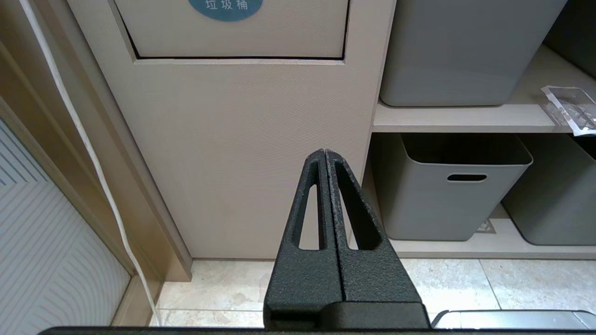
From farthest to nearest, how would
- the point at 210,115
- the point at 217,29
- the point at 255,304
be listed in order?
the point at 255,304
the point at 210,115
the point at 217,29

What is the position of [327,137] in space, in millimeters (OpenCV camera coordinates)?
(50, -57, 515)

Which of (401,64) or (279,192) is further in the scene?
(279,192)

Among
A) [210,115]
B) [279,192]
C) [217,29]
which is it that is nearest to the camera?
[217,29]

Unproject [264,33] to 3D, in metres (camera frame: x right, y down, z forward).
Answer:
(-0.046, -0.187, 0.409)

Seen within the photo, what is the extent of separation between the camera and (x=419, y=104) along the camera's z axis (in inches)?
21.12

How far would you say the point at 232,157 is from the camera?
1.808ft

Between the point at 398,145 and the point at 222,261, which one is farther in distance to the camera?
the point at 222,261

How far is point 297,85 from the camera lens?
0.448 metres

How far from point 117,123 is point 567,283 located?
3.513 feet

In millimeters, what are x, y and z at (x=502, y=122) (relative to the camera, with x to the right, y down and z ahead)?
(351, -83, 513)

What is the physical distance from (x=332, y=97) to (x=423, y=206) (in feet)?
1.269

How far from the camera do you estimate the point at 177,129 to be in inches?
19.96

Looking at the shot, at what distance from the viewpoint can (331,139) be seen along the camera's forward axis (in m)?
0.518

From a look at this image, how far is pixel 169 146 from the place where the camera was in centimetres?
53.5

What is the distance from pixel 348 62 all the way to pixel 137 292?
2.313 ft

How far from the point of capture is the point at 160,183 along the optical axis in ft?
1.980

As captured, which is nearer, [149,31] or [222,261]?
[149,31]

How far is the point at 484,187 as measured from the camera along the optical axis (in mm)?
638

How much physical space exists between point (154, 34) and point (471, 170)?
0.605 metres

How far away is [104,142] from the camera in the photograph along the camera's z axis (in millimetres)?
478

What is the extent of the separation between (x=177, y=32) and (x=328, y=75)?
215 millimetres

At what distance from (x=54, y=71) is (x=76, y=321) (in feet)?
1.470
